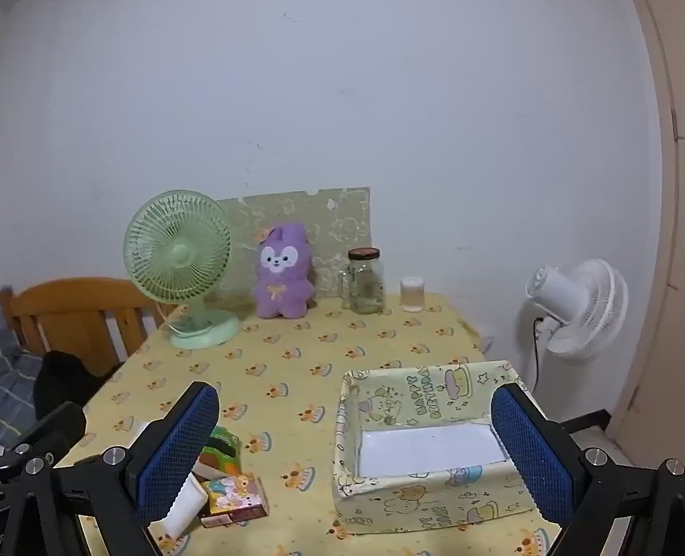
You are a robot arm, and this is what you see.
Input: I need to know which is nearer the camera, the spot at pixel x=526, y=456 or the spot at pixel x=422, y=60.
Output: The spot at pixel x=526, y=456
Input: I need to know which is nearer the camera, the spot at pixel x=597, y=368 or the spot at pixel x=517, y=117.
Output: The spot at pixel x=517, y=117
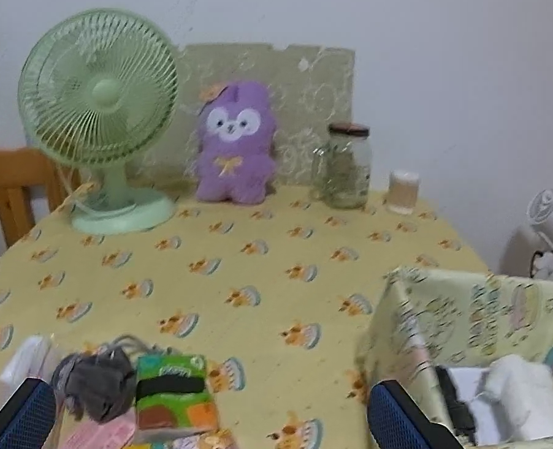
Input: I need to know which is nearer the camera, the spot at pixel x=2, y=285 or the spot at pixel x=359, y=207.
Output: The spot at pixel x=2, y=285
Input: I need to know which is nearer the camera, the spot at pixel x=290, y=329 or the spot at pixel x=98, y=212.
Output: The spot at pixel x=290, y=329
